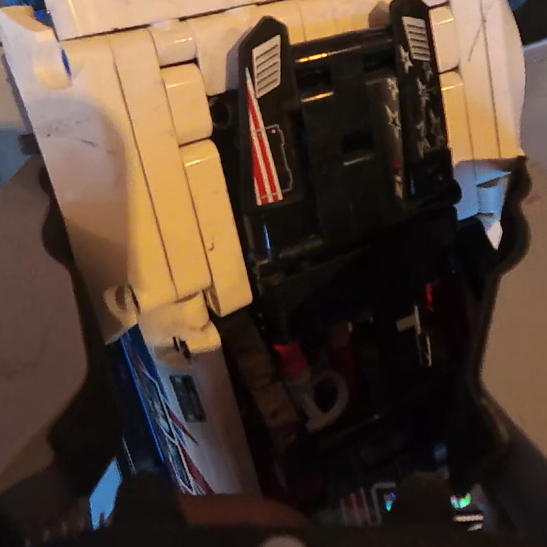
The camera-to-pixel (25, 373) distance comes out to 8 cm.
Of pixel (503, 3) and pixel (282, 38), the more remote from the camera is pixel (503, 3).
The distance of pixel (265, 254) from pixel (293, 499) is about 5 cm.
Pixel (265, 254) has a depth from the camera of 12 cm.
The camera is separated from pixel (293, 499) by 13 cm.
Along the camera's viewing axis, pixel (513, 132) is 14 cm out.
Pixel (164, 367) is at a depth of 12 cm.
